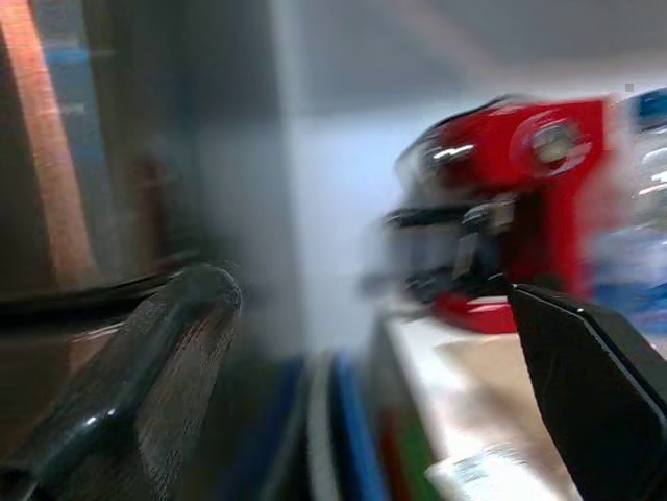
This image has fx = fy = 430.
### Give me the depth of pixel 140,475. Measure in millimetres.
62 mm from the camera.

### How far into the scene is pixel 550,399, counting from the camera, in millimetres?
It's 84 mm away.

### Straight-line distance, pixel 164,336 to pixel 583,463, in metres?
~0.075 m

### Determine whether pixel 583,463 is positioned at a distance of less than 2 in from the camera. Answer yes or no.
no

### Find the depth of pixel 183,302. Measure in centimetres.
It's roughly 7.5 cm from the lens.

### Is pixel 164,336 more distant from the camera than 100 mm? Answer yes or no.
no

